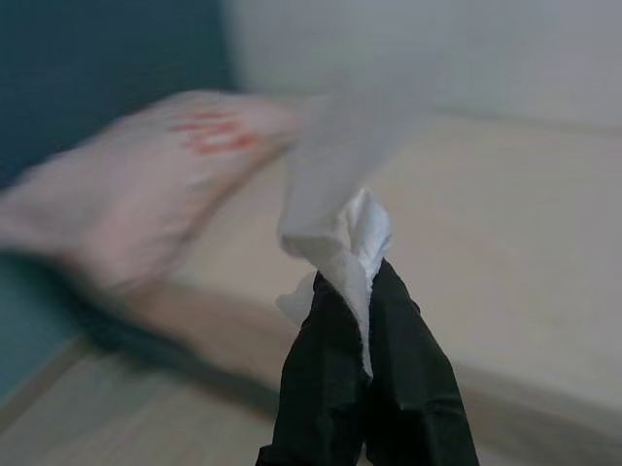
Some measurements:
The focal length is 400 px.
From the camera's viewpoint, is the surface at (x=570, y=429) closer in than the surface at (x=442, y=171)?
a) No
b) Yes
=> b
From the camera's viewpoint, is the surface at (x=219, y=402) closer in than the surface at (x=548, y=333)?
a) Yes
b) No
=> b
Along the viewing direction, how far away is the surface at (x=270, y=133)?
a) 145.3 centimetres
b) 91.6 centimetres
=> b
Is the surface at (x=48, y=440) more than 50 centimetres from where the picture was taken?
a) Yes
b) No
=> a
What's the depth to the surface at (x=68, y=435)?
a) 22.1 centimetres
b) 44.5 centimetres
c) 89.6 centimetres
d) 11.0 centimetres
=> c
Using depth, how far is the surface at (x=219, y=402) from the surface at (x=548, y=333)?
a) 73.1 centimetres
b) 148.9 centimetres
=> a
